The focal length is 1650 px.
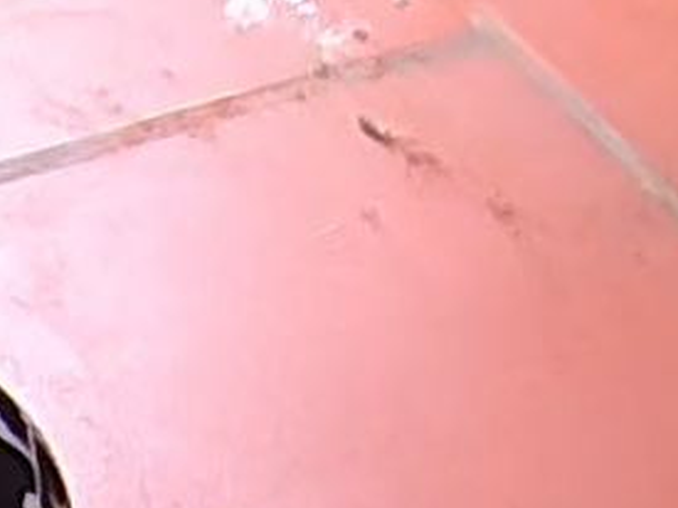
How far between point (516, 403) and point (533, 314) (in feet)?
0.227

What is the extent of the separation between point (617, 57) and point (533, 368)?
29.4cm

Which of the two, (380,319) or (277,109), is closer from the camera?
(380,319)

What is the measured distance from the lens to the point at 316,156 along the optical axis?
0.999m

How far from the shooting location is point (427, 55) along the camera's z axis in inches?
43.07

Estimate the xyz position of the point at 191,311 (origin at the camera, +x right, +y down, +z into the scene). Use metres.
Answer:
(-0.080, 0.031, 0.887)

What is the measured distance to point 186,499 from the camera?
79.5 centimetres

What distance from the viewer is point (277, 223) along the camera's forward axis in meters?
0.939

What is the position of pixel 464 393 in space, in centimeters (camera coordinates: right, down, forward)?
(6.6, 7.4, 88.0)

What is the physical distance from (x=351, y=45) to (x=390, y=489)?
37.3 cm

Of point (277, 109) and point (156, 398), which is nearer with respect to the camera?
point (156, 398)

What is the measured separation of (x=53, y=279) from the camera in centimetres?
89.3

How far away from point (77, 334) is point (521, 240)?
27.0cm

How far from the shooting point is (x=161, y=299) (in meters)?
0.890

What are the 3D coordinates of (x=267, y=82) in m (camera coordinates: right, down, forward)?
(-0.045, -0.109, 1.044)

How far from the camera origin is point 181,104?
1.025 m

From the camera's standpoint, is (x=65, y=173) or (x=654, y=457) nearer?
(x=654, y=457)

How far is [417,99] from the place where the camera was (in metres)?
1.041

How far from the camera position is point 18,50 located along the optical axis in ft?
3.363

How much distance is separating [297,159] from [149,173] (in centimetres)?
9.0

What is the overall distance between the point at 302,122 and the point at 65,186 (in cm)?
16.1
